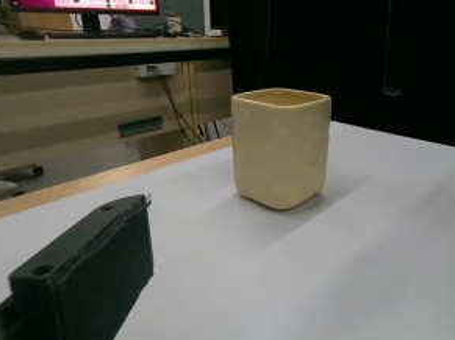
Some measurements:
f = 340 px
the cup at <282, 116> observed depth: 30.5 centimeters
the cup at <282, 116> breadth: 9.9 centimeters
